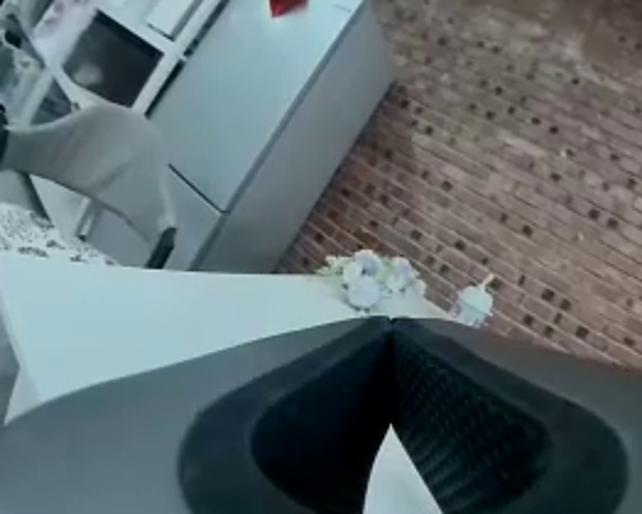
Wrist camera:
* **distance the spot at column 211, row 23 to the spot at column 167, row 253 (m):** 0.91
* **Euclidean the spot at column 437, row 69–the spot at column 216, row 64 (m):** 0.96
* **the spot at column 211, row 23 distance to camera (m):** 1.20
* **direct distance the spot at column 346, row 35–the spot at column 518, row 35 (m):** 0.89
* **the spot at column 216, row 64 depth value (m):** 1.16
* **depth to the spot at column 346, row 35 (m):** 1.01
